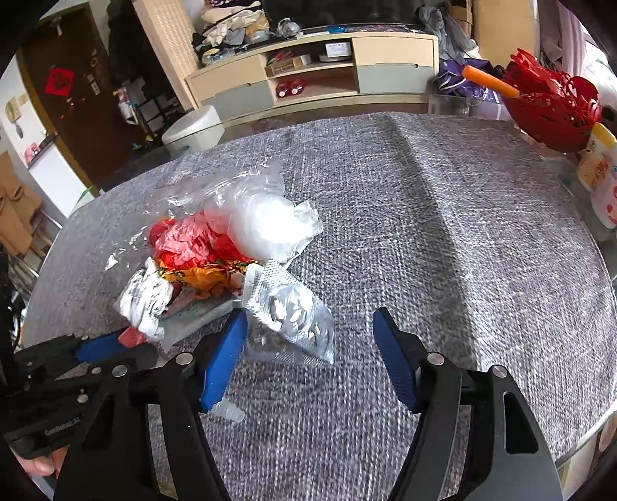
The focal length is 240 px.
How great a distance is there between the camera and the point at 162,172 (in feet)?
1.041

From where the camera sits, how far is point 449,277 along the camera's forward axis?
0.131 metres

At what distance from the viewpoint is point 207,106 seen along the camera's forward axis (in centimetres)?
109.3

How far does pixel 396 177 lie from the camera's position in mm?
195

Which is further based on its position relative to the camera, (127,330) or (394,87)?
(394,87)

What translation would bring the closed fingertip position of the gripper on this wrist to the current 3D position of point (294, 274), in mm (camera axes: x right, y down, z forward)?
(-10, -22, 31)

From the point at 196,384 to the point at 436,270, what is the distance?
0.145m

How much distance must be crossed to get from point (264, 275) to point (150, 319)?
8.0cm

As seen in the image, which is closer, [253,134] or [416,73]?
[253,134]

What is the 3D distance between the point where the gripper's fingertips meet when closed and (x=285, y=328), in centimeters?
3.6

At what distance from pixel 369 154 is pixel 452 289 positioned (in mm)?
160

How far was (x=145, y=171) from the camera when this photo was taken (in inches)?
13.89

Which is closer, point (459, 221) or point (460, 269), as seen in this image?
point (460, 269)

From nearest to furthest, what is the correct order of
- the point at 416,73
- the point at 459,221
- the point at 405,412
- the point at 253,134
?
the point at 405,412 → the point at 459,221 → the point at 253,134 → the point at 416,73

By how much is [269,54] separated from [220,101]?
0.420 meters

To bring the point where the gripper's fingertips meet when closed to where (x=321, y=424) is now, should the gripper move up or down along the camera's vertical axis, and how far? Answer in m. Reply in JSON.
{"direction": "down", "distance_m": 0.055}

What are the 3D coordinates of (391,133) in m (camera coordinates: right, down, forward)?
(0.096, -0.138, 0.237)

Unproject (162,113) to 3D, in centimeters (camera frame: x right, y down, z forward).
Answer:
(-124.2, -119.8, 148.1)

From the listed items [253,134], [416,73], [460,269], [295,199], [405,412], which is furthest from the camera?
[416,73]

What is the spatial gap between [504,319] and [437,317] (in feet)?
0.165

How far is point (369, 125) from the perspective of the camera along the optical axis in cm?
26.0

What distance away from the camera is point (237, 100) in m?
1.179

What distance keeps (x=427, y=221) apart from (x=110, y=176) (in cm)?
70.7

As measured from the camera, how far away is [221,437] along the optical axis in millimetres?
104

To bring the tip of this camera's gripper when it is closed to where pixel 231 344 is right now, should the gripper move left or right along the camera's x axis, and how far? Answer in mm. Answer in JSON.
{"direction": "left", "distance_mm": 34}

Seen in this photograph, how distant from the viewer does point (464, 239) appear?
0.143 meters

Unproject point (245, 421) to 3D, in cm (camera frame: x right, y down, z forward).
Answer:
(-3.6, 9.8, 11.0)
